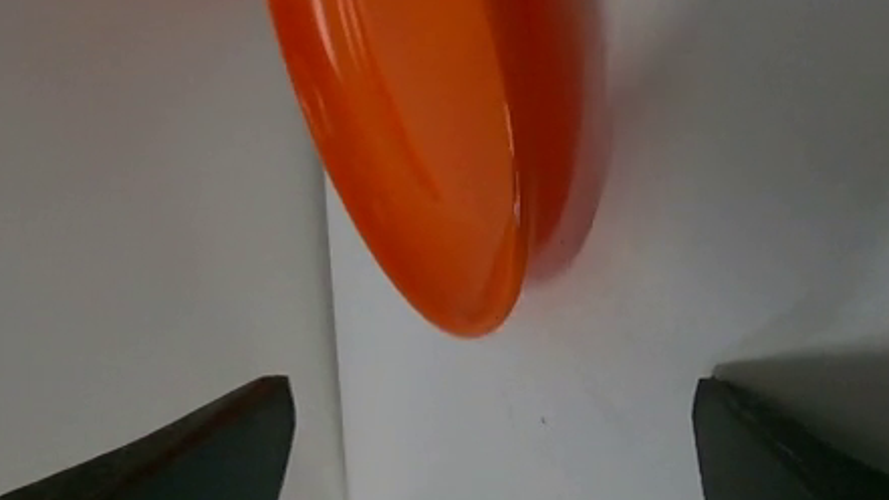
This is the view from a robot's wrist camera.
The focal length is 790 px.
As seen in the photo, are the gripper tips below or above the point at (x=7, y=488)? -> above
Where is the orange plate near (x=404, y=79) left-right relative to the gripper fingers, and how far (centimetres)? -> 2.6 to the left
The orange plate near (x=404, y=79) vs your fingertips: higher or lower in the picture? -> higher
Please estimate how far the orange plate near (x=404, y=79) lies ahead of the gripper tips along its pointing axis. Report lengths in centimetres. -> 9.6
